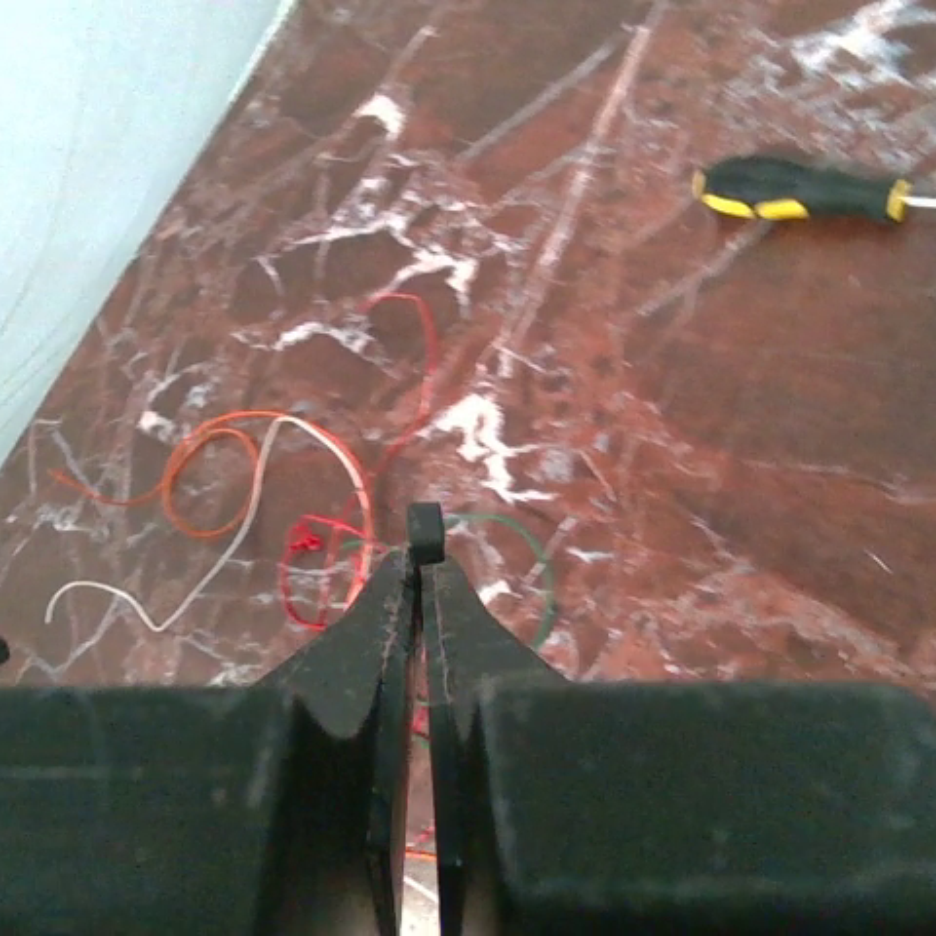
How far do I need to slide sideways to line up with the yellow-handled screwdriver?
Right: 14.2cm.
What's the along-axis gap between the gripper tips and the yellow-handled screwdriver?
22.3cm.
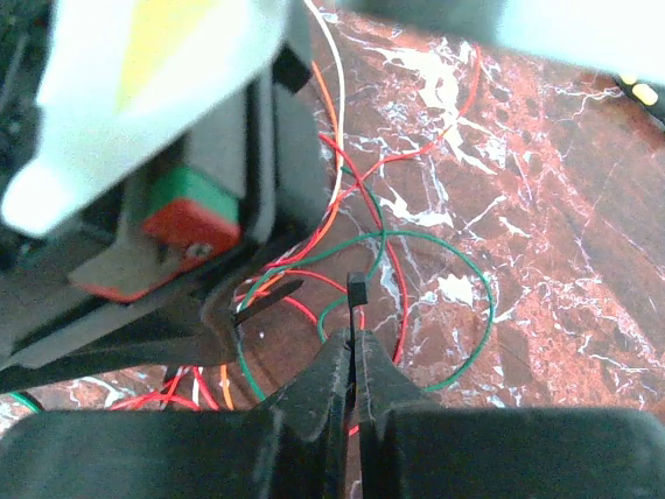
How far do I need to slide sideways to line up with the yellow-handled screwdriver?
Right: 21.9cm.
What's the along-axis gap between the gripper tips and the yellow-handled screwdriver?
22.3cm.
